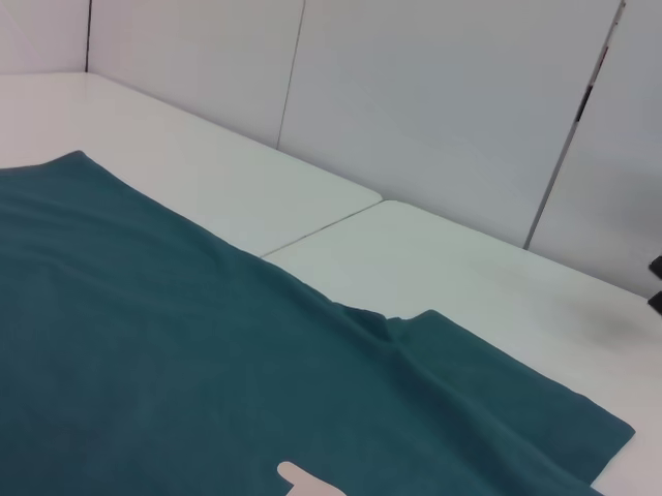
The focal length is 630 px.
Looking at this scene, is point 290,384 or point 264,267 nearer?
point 290,384

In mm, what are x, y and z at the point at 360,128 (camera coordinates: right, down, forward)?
(47, -162, 825)

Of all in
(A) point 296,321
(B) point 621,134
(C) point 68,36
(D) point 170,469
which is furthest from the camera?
(C) point 68,36

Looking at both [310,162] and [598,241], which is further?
[310,162]

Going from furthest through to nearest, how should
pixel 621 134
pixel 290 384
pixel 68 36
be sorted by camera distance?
pixel 68 36 > pixel 621 134 > pixel 290 384

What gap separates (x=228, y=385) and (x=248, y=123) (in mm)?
574

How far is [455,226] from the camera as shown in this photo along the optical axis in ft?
2.54

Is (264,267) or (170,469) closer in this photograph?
(170,469)

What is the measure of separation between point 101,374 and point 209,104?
61.9cm

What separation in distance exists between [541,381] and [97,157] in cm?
53.0

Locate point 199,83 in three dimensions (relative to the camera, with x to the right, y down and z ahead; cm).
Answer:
(-18.5, -25.1, 93.7)

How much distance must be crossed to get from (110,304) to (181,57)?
0.58 m

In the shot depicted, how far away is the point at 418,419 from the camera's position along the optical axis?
41.9 cm

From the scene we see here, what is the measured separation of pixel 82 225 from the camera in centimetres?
56.3

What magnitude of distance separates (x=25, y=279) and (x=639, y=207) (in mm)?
604

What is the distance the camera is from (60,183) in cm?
62.9

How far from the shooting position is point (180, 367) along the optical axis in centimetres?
41.9

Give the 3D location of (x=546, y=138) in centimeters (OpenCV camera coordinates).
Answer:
(24.9, -12.8, 71.2)

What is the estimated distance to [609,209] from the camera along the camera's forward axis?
70.1 centimetres

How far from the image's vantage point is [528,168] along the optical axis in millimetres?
732

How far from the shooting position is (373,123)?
0.81 meters

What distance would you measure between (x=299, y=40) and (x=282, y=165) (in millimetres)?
164

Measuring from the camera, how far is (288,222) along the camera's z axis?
680 mm
